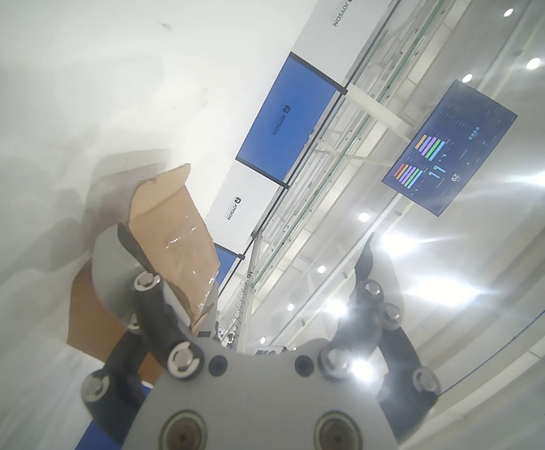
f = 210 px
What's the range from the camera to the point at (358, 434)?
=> 1.8 inches
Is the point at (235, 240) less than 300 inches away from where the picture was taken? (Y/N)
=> Y
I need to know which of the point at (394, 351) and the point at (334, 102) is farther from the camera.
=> The point at (334, 102)
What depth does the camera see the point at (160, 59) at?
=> 3.8 inches
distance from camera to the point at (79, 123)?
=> 2.9 inches
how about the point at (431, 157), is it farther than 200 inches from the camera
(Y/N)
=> N
